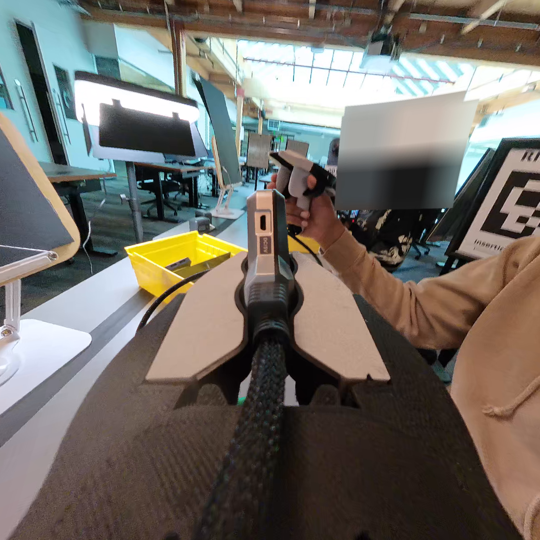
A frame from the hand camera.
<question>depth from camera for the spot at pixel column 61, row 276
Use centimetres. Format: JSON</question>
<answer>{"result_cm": 179.6}</answer>
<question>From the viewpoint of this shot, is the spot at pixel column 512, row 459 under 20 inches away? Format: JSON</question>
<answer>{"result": true}</answer>
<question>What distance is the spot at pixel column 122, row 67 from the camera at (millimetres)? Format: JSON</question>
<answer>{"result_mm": 4716}</answer>
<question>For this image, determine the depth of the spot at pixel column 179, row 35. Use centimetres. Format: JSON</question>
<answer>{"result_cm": 419.1}</answer>
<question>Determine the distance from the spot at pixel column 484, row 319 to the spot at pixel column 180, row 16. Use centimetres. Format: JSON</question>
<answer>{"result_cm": 605.8}</answer>
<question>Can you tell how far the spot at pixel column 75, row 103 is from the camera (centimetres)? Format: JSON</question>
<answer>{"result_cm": 47.3}</answer>
